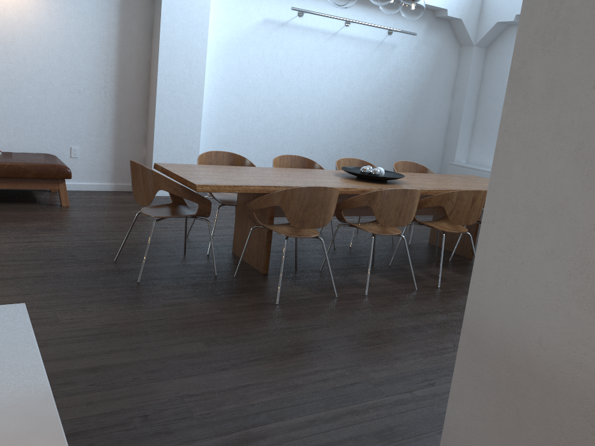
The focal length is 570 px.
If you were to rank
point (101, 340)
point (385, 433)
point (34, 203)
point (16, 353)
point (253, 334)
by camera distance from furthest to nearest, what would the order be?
point (34, 203), point (253, 334), point (101, 340), point (385, 433), point (16, 353)

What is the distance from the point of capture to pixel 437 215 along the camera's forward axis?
5.77 meters

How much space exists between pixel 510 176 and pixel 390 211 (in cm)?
261

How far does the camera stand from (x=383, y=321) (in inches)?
151

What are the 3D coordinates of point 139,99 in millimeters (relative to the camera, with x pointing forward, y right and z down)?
(7036, -1958, -1526)

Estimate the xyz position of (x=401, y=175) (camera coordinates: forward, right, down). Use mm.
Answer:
(5296, 969, -445)

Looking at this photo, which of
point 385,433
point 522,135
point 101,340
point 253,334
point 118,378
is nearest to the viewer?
point 522,135

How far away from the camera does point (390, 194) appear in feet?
13.9

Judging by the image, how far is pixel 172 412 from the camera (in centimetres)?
250

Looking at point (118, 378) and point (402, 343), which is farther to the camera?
point (402, 343)

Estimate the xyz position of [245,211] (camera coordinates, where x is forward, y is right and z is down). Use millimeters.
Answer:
(4791, -437, -95)

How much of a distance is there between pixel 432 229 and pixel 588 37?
4830 millimetres

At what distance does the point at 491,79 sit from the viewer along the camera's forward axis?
30.6ft

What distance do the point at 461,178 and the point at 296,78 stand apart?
10.1ft

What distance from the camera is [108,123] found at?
692cm

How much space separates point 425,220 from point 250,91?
9.71 ft

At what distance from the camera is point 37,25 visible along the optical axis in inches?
247

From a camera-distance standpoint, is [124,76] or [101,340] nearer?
[101,340]

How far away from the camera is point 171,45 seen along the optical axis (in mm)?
6776

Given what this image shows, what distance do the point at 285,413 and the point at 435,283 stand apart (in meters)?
2.58

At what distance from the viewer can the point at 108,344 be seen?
3.06 metres

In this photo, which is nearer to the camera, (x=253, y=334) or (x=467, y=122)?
(x=253, y=334)

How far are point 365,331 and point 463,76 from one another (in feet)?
23.0
